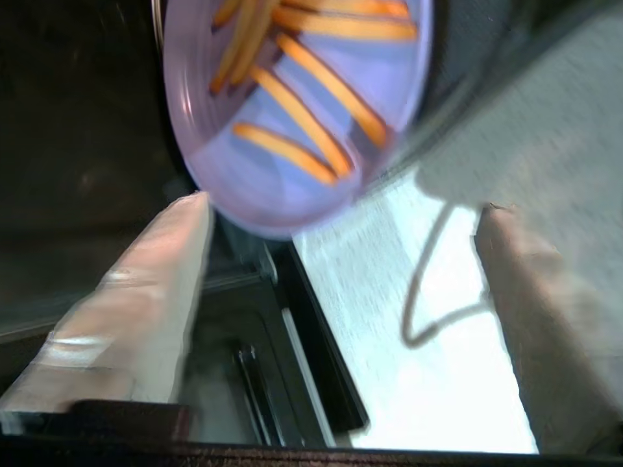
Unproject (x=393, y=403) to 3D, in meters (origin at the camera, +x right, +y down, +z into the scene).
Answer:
(0.059, 0.123, 0.300)

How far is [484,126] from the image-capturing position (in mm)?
238

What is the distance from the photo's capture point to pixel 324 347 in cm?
33.2

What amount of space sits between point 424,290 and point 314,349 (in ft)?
0.37

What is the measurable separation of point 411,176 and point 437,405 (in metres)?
0.15

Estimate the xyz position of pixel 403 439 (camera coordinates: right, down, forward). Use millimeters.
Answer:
(66, 149, 299)

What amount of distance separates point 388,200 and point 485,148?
70 mm

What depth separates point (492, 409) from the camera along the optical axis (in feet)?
0.83

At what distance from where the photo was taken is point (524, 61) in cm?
21.7

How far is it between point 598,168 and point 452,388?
0.16 m

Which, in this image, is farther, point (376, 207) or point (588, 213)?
point (376, 207)

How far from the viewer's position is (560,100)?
212 mm

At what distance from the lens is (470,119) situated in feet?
0.79

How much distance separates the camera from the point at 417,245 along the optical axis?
0.27 metres

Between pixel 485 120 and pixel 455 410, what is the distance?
18.2 cm

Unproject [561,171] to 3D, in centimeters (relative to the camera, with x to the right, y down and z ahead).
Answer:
(12.9, -3.2, 21.6)

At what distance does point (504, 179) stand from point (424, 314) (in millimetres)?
100

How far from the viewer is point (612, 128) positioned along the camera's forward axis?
0.20 meters

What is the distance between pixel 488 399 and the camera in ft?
0.84

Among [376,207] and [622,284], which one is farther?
[376,207]
